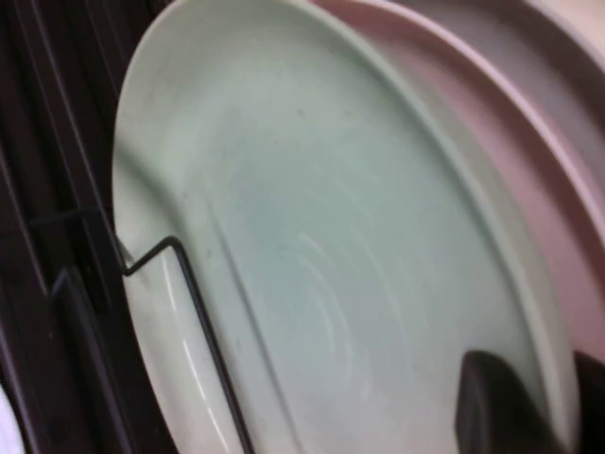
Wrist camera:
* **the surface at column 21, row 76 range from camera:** 10.8 inches
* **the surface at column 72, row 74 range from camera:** 11.1 inches
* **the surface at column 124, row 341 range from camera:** 10.3 inches
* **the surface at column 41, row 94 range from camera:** 10.8 inches
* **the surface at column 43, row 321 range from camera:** 9.7 inches
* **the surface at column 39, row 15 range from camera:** 11.1 inches
